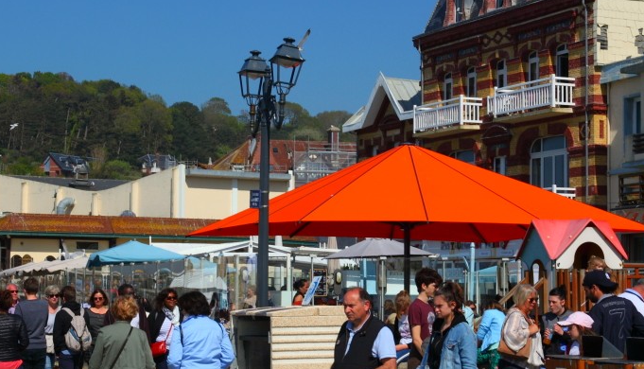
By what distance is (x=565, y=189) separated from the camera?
3304cm

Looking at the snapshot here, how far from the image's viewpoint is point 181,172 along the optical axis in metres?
58.6

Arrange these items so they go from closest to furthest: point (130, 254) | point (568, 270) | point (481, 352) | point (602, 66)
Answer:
point (481, 352), point (568, 270), point (130, 254), point (602, 66)

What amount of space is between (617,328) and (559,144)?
25370 mm

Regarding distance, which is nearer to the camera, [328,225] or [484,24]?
[328,225]

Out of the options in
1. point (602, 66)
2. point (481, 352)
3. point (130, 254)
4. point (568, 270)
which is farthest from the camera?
point (602, 66)

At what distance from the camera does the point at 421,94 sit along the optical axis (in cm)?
4077

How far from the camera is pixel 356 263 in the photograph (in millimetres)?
33096

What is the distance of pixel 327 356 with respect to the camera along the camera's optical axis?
1342cm

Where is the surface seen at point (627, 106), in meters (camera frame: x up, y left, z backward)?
(2.07, -8.12, -32.50)

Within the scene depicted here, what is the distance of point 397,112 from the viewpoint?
133 ft

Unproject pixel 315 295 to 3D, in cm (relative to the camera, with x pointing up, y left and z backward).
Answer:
(-242, 14, -2646)

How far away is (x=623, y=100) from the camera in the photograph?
32.5 metres

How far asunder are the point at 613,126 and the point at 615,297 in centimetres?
2384

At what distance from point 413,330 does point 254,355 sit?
292cm

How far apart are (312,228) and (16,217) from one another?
34599 mm

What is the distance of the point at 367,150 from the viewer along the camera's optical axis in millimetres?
43134

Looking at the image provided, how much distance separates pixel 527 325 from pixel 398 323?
7.04 feet

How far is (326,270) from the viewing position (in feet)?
107

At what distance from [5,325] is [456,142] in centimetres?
2662

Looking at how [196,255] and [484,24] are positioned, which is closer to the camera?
[196,255]

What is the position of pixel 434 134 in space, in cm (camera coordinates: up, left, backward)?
(155, -352, -3821)

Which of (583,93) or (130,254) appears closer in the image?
(130,254)
